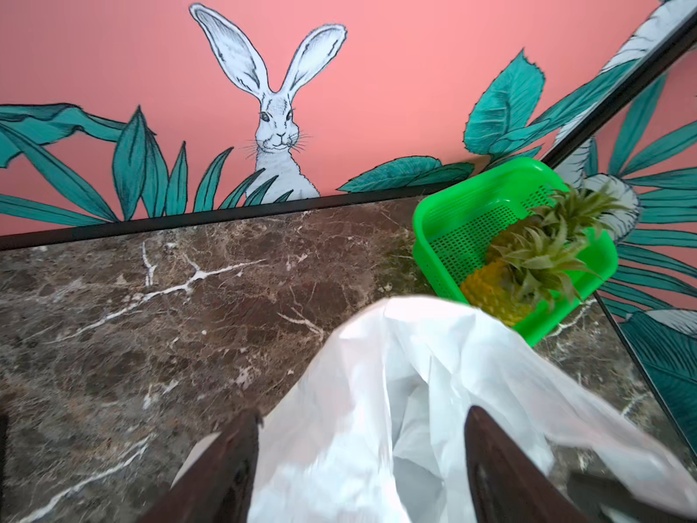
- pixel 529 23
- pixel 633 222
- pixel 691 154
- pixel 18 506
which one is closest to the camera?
pixel 18 506

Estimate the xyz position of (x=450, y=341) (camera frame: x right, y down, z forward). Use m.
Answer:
(0.093, 0.067, 0.264)

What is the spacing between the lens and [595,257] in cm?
55.6

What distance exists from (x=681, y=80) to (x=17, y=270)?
1.099m

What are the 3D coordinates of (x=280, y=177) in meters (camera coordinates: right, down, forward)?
(-0.120, -0.141, 0.521)

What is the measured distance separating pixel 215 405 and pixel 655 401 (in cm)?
77.4

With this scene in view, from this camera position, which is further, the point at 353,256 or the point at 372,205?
the point at 372,205

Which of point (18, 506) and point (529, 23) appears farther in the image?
point (529, 23)

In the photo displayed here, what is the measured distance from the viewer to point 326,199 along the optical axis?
60.0 cm

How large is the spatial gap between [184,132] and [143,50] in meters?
0.101

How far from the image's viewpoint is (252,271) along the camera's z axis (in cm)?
48.7

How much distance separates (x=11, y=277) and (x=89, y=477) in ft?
0.902

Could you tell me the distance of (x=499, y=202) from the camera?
65.4 centimetres

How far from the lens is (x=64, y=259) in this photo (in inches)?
17.22

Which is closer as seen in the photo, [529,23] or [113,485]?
[113,485]

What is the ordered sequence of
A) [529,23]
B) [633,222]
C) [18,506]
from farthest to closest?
[633,222]
[529,23]
[18,506]

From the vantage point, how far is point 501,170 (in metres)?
0.574

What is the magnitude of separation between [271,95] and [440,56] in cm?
24.5

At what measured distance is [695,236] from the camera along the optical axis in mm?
512

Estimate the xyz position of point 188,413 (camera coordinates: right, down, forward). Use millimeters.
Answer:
(-208, 186, 394)

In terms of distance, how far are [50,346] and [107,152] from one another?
9.73 inches

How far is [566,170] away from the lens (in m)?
0.702

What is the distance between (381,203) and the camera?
59.8 cm
